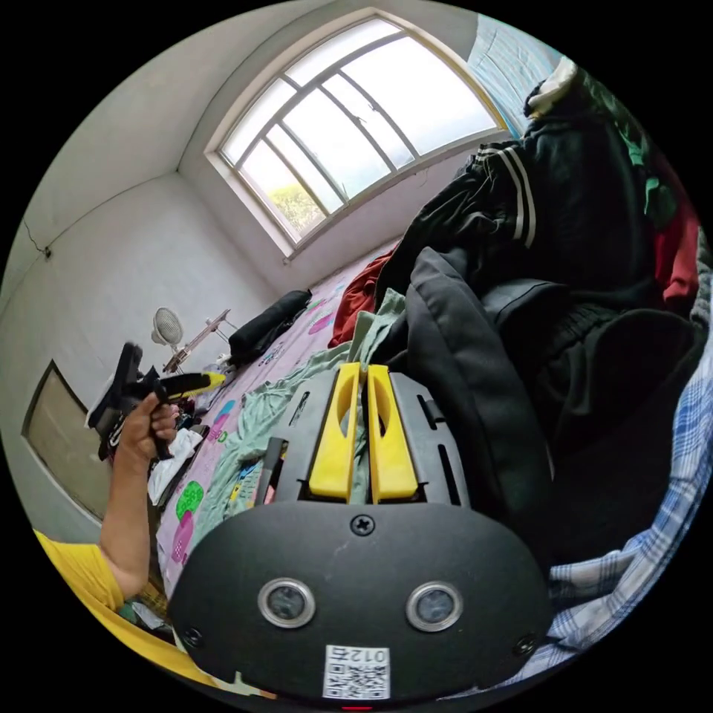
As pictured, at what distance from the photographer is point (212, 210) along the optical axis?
255.8 centimetres

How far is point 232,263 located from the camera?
9.786 feet

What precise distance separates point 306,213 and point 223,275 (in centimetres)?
166.1

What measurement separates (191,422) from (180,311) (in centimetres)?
203.9

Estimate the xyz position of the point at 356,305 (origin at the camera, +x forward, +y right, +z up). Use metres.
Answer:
(0.775, 0.001, 0.223)

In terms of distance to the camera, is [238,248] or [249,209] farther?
[238,248]

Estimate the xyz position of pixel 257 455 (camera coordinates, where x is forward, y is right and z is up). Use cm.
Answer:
(52.8, -28.4, -26.2)

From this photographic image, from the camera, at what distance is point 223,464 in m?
0.569

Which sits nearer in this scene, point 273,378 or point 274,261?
point 273,378

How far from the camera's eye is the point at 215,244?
8.911ft

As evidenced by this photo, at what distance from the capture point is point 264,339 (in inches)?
62.81

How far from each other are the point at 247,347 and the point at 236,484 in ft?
4.151

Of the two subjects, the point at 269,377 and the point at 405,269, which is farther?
the point at 269,377

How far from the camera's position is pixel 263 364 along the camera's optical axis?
131.0cm

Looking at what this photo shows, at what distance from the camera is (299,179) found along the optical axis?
7.248 ft

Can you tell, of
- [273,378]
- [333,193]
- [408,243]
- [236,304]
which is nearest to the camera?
[408,243]

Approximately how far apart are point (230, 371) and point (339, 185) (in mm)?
2725

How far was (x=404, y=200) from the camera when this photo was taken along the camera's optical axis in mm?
1996

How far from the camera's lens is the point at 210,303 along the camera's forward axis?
8.724 ft

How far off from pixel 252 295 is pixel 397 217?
259.8 centimetres

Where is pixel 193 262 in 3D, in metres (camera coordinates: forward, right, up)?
(2.445, -2.546, 1.590)

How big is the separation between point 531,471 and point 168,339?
7.157ft

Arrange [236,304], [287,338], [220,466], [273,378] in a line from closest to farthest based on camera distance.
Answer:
[220,466], [273,378], [287,338], [236,304]
